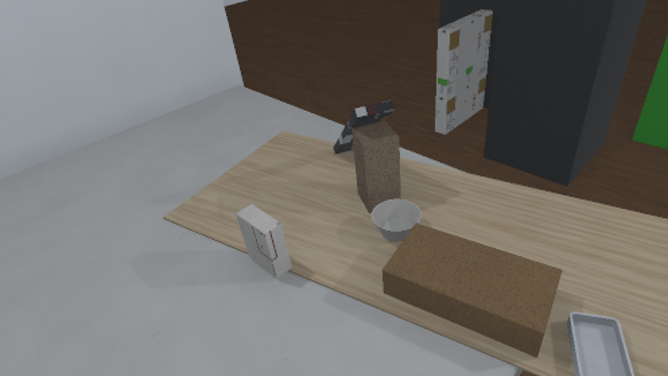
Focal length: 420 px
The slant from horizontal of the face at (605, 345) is 0 deg.
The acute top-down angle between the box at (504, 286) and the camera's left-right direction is 34 deg.
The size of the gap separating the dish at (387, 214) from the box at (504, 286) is 0.5 cm.
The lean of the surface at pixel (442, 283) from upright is 89 deg.
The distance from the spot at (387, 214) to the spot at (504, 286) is 17.5 cm.
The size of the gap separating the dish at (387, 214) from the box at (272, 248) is 10.2 cm.
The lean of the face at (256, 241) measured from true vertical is 0 deg.
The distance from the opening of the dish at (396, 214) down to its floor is 2.2 cm.
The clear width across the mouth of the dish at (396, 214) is 5.6 cm.
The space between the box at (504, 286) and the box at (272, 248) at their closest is 10.9 cm.
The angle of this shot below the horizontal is 36 deg.
